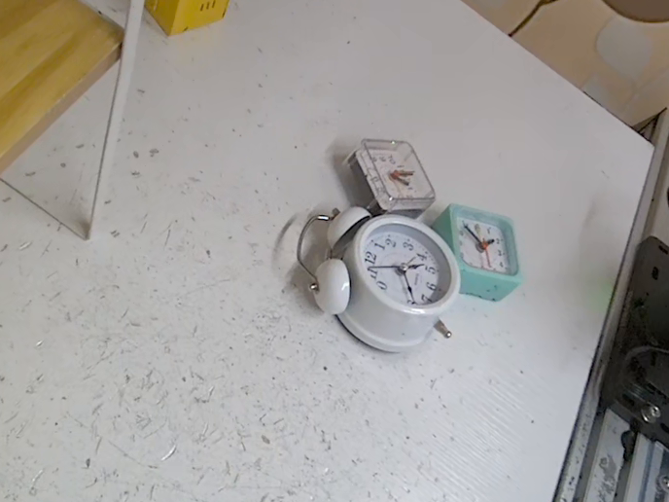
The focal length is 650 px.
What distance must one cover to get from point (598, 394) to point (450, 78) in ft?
1.008

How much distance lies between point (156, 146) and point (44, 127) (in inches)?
8.47

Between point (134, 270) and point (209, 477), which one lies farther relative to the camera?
point (134, 270)

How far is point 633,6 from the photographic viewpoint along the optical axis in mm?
771

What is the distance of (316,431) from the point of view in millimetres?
418

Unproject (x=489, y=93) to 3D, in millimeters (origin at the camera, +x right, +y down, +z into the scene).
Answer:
(146, -142, 682)

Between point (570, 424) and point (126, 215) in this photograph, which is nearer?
point (126, 215)

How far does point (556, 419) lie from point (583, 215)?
211 millimetres

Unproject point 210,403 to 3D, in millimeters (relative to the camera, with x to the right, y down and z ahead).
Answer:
(-79, 90, 395)

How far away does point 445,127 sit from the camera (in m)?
0.629

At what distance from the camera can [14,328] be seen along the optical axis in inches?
14.35

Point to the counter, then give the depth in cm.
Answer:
(220, 471), 37.7 cm

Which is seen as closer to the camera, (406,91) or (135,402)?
(135,402)

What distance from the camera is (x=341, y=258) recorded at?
0.467 metres

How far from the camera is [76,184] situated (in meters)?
0.431

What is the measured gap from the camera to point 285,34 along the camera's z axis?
0.600 m

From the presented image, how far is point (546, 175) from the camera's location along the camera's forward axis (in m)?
0.653

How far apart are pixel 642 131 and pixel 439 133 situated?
0.322 meters
